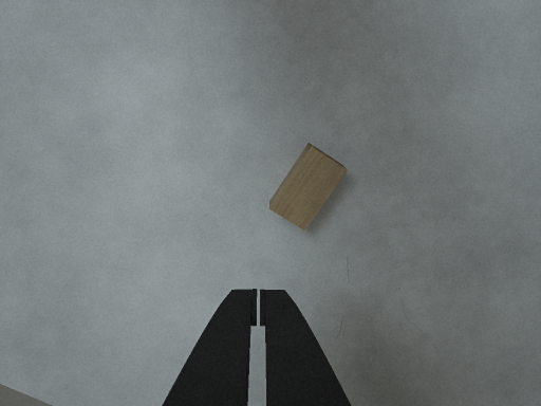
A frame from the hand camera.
The photo places the spot at [99, 174] at a depth of 26.8 centimetres.
The spot at [210, 162] has a depth from the camera of 26.6 centimetres.
The spot at [315, 307] is more remote from the camera than the block seen at [306, 186] by 4.3 centimetres.
